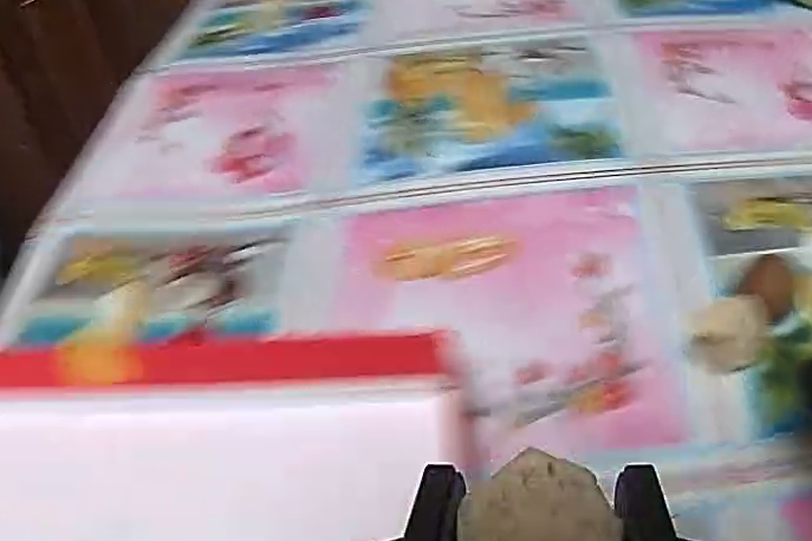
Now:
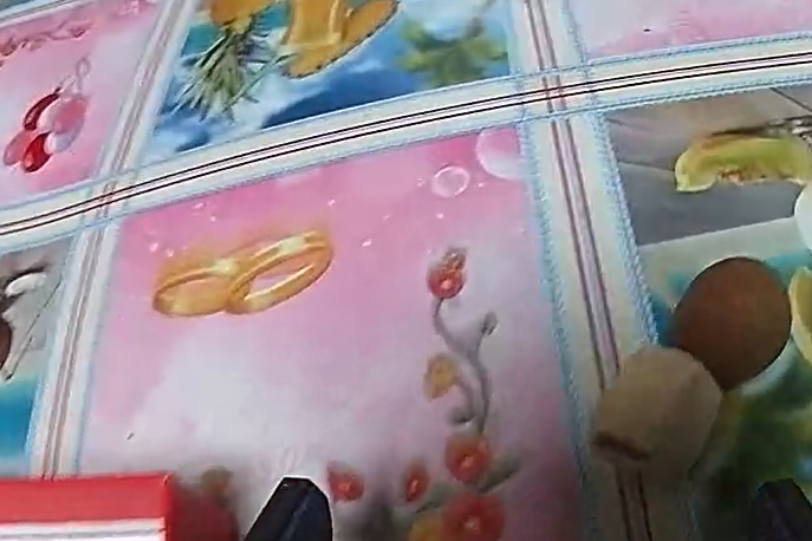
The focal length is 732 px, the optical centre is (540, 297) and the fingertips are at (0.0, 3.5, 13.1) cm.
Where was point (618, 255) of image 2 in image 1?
[699, 260]
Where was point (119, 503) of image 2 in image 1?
[419, 361]
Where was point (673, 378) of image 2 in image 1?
[739, 310]
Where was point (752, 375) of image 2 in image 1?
[778, 323]
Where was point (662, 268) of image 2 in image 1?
[725, 268]
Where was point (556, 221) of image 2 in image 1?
[660, 240]
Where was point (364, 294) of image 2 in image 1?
[535, 272]
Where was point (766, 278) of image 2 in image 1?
[786, 274]
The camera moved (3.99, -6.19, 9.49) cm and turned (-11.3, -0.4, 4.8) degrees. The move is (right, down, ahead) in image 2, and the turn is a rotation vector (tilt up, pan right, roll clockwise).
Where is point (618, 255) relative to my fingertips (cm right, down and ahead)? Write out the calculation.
Same point in image 1: (699, 260)
Lens distortion: small
With the camera's turn undone = (699, 260) rotated by (11.3, 0.4, -4.8) degrees = (700, 98)
Parallax in y = 98 - 255 = -157 px
Pixels from centre = 98 - 297 = -199 px
Depth = (focal length * move down - pixels from centre * move ahead) / parallax = (732 * (-6.19) - (-199) * 9.49) / (-157) = (-4531.08 - (-1888.51)) / (-157) = -2642.57 / (-157) = 16.8 cm
Right of the camera = (x - centre x) * depth / focal length = (618 - 540) * 16.8 / 732 = 1.8 cm
Down from the camera = (y - centre y) * depth / focal length = (255 - 297) * 16.8 / 732 = -1.0 cm
From the fingertips = (right, down, depth) - fingertips = (1.8, -1.0, 16.8) - (0.0, 3.5, 13.1) = (1.8, -4.5, 3.7) cm
Between the fingers? no
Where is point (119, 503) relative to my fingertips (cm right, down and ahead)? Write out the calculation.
Same point in image 1: (419, 361)
Lens distortion: too large to triangulate
Depth by eye ~ 11.9 cm
Right of the camera ~ -8.0 cm
Down from the camera ~ 3.9 cm
From the fingertips = (right, down, depth) - fingertips = (-8.0, 3.9, 11.9) - (0.0, 3.5, 13.1) = (-8.0, 0.4, -1.2) cm
Between the fingers? no
